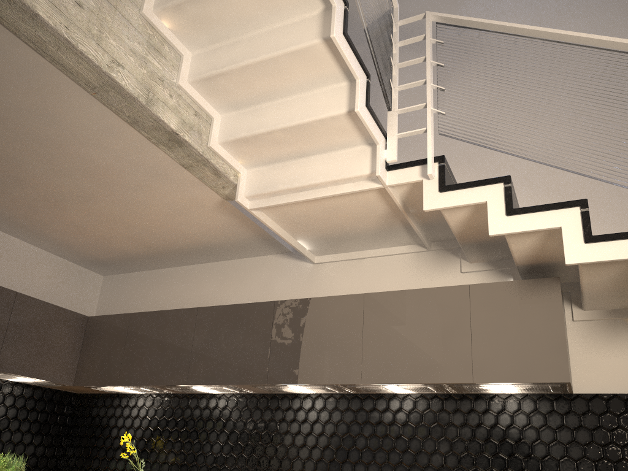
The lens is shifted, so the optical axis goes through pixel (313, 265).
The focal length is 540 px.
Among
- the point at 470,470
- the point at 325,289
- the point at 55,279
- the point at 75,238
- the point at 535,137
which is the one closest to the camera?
the point at 535,137

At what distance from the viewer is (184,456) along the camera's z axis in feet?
12.2

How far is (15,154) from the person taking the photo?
291 centimetres

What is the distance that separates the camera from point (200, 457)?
367 cm

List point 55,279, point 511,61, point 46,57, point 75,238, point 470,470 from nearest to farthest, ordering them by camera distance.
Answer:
point 46,57
point 511,61
point 470,470
point 75,238
point 55,279

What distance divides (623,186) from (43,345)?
11.8 feet

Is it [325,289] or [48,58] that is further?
[325,289]

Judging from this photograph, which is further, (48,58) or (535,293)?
(535,293)

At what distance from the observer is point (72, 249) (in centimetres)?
419

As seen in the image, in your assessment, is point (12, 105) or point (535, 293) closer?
point (12, 105)

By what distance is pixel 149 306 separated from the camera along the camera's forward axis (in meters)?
4.39

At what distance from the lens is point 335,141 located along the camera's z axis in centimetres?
279

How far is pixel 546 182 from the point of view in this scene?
3.30 meters

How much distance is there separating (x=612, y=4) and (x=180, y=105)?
2882 millimetres

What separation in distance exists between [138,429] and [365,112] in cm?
284

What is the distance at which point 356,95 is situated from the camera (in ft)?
8.17

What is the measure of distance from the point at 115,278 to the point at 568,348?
141 inches

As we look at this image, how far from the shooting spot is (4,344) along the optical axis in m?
3.51

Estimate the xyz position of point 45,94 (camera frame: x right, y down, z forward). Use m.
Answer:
(-1.19, -0.76, 2.41)

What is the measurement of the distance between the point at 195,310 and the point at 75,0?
2068 mm

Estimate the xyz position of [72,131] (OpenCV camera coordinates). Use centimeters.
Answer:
(-119, -66, 267)

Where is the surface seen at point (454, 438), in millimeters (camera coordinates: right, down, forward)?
(775, 955, 3002)

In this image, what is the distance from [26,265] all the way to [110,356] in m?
0.99
